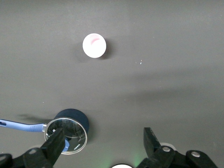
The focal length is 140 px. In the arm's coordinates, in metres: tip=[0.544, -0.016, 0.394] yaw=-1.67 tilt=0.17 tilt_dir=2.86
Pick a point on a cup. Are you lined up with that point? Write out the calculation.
Cup: pixel (94, 45)
Going straight down, the gripper lands at: (113, 75)
Error right in the picture ≈ -0.068 m
Error up in the picture ≈ 0.117 m
Picture right, in the arm's axes = (cos(yaw), sin(yaw)) = (cos(-1.67), sin(-1.67)) = (-0.099, -0.995)
Picture up, in the arm's axes = (-sin(yaw), cos(yaw)) = (0.995, -0.099)
Move = error right × picture right + error up × picture up = -0.068 × (-0.099, -0.995) + 0.117 × (0.995, -0.099) = (0.123, 0.056) m
Target = tip + move = (0.544, -0.016) + (0.123, 0.056) = (0.667, 0.040) m
Length of the move = √(0.123² + 0.056²) = 0.135 m
Lined up (within 0.02 m)? 0.135 ≥ 0.02, so no
